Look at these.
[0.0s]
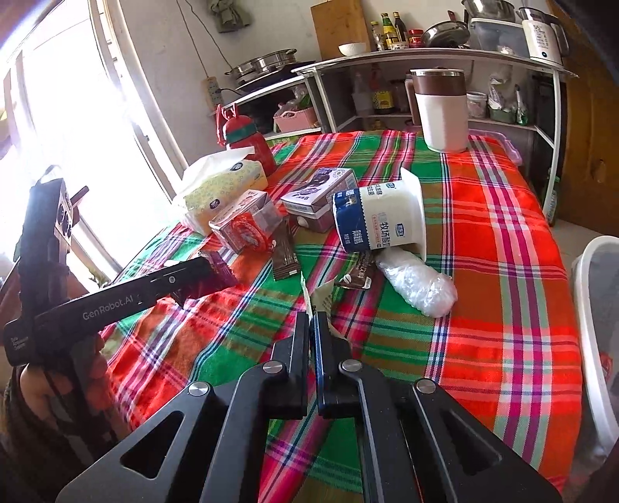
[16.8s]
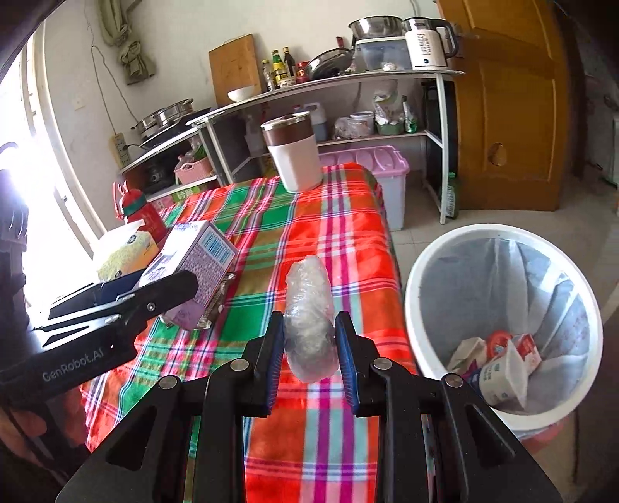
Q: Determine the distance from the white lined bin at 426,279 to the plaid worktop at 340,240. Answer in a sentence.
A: The actual distance between the white lined bin at 426,279 and the plaid worktop at 340,240 is close to 11.0 cm.
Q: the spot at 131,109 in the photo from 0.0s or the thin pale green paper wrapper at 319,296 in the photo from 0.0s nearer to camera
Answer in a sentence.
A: Depth-wise, of the spot at 131,109 in the photo from 0.0s and the thin pale green paper wrapper at 319,296 in the photo from 0.0s, the nearer is the thin pale green paper wrapper at 319,296 in the photo from 0.0s.
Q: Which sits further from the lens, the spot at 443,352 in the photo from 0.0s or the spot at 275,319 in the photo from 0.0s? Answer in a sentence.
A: For the spot at 275,319 in the photo from 0.0s versus the spot at 443,352 in the photo from 0.0s, the deeper object is the spot at 275,319 in the photo from 0.0s.
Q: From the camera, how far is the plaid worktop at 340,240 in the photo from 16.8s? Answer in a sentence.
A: From the lens, the plaid worktop at 340,240 in the photo from 16.8s is about 28.1 cm away.
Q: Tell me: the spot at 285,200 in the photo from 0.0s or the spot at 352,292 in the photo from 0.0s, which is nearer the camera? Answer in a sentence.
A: From the camera's viewpoint, the closer of the spot at 285,200 in the photo from 0.0s and the spot at 352,292 in the photo from 0.0s is the spot at 352,292 in the photo from 0.0s.
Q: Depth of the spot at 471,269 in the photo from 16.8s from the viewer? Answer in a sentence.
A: The estimated depth of the spot at 471,269 in the photo from 16.8s from the camera is 24.9 cm.
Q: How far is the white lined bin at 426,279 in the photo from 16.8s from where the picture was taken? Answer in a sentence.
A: The camera sees the white lined bin at 426,279 in the photo from 16.8s at a depth of 21.8 cm.
